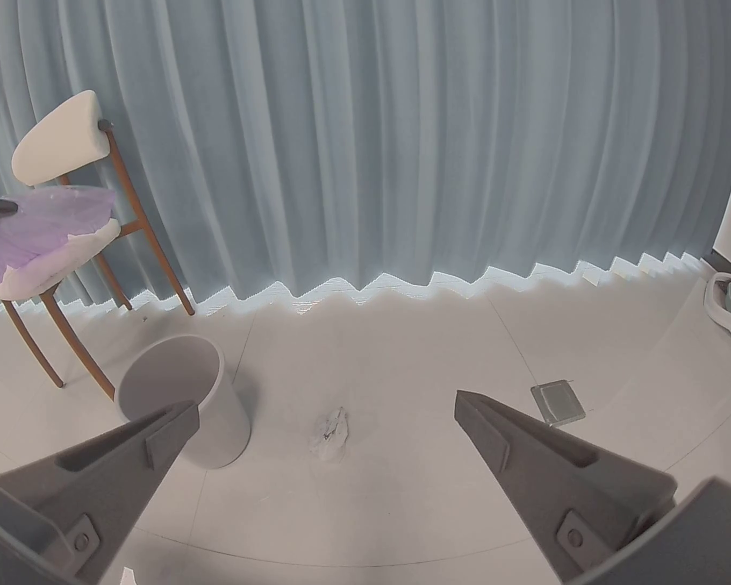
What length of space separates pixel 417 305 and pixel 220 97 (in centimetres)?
87.0

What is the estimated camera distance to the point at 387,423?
24.14 inches

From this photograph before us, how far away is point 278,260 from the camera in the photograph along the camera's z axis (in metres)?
0.905

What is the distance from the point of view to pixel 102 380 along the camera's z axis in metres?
0.500

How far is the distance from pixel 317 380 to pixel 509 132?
2.849ft

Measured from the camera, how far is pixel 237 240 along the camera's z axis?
0.811 meters

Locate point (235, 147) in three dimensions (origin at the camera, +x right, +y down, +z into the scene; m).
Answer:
(-0.364, -0.411, 0.671)

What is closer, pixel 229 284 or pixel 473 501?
pixel 473 501

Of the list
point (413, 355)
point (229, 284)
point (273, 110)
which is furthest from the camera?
point (229, 284)

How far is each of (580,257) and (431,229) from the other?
70.7cm

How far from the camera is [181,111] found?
538 mm

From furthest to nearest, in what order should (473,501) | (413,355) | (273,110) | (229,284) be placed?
(229,284) → (413,355) → (273,110) → (473,501)

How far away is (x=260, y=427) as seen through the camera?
0.595 metres

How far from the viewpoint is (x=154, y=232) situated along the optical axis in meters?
0.730

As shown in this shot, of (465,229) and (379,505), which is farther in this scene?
(465,229)

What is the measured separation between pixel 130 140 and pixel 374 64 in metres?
0.717

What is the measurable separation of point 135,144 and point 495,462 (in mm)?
977

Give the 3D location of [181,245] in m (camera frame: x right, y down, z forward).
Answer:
(-0.603, -0.147, 0.785)

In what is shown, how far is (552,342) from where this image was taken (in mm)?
773

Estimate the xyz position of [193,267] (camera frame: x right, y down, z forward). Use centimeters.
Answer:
(-59.5, -8.0, 84.9)

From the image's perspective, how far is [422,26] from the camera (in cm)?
48.6

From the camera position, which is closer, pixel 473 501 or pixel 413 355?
pixel 473 501

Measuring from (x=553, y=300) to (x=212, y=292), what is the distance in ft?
4.103
